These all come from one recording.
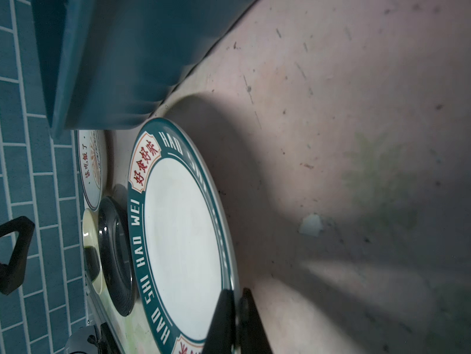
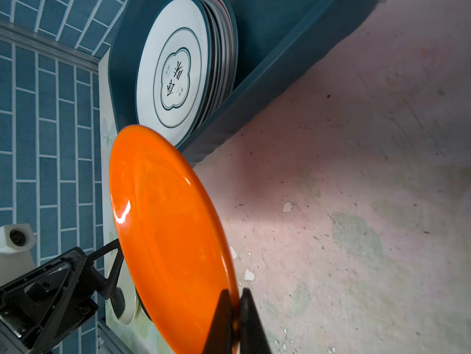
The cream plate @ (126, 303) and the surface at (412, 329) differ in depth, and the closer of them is the surface at (412, 329).
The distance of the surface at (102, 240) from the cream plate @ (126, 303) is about 24.5 centimetres.
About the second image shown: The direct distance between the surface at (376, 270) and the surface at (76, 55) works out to 83.2 centimetres.
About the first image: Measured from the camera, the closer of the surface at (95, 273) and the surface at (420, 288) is the surface at (420, 288).
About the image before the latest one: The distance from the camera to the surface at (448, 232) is 6.2 centimetres.
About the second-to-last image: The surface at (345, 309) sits 8.3 centimetres from the camera.
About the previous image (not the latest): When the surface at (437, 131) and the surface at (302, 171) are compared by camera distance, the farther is the surface at (302, 171).
